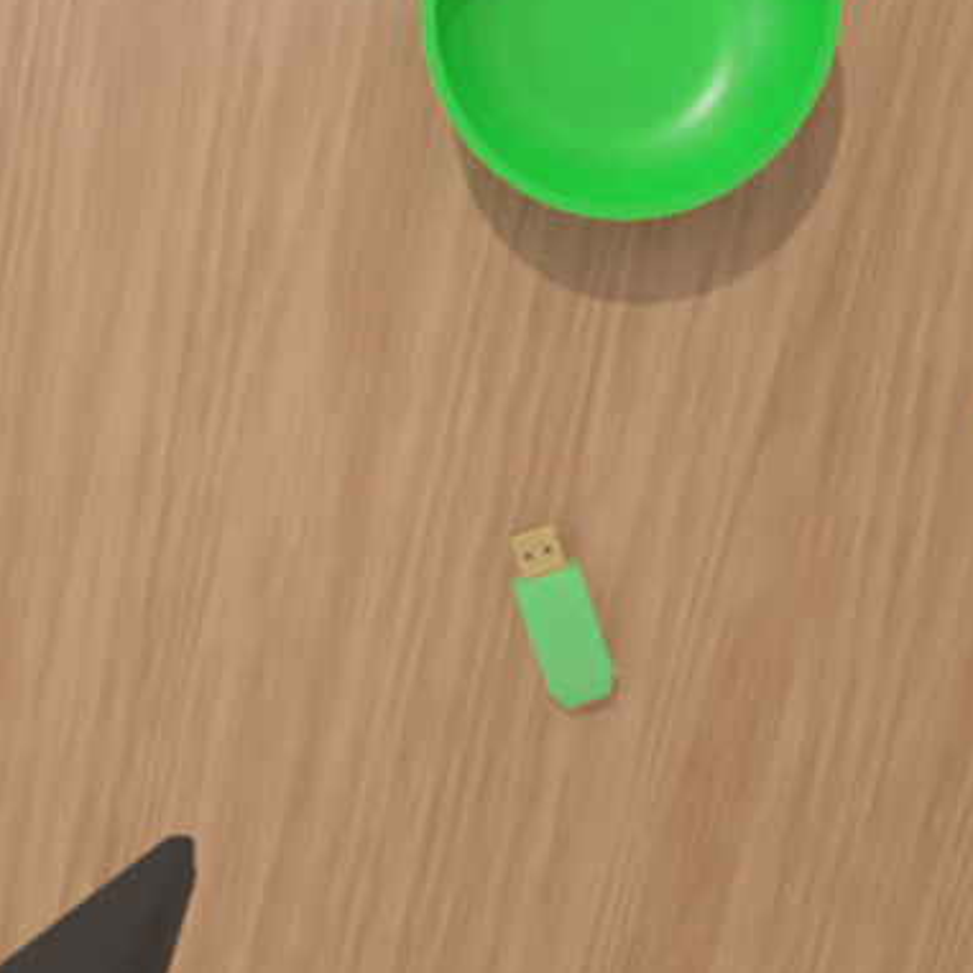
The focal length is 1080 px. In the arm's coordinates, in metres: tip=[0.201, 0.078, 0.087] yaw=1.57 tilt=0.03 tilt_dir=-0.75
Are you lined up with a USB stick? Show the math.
USB stick: at (560, 619)
Going straight down, the gripper lands at: (507, 557)
Offset right in the image ≈ 0.013 m
Offset up in the image ≈ -0.014 m
Image right, in the arm's axes = (cos(yaw), sin(yaw)) = (cos(1.57), sin(1.57)) = (0.001, 1.000)
Image up, in the arm's axes = (-sin(yaw), cos(yaw)) = (-1.000, 0.001)
Move = offset right × image right + offset up × image up = 0.013 × (0.001, 1.000) + (-0.014) × (-1.000, 0.001) = (0.014, 0.013) m
Target = tip + move = (0.201, 0.078) + (0.014, 0.013) = (0.215, 0.091) m
Length of the move = √(0.014² + 0.013²) = 0.019 m
Lined up (within 0.02 m)? 0.019 < 0.02, so yes
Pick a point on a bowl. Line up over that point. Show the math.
Bowl: at (632, 3)
Going straight down, the gripper lands at: (507, 557)
Offset right in the image ≈ 0.031 m
Offset up in the image ≈ 0.139 m
Image right, in the arm's axes = (cos(yaw), sin(yaw)) = (cos(1.57), sin(1.57)) = (0.001, 1.000)
Image up, in the arm's axes = (-sin(yaw), cos(yaw)) = (-1.000, 0.001)
Move = offset right × image right + offset up × image up = 0.031 × (0.001, 1.000) + 0.139 × (-1.000, 0.001) = (-0.139, 0.031) m
Target = tip + move = (0.201, 0.078) + (-0.139, 0.031) = (0.062, 0.109) m
Length of the move = √((-0.139)² + 0.031²) = 0.142 m
Lined up already (within 0.02 m)? 0.142 ≥ 0.02, so no
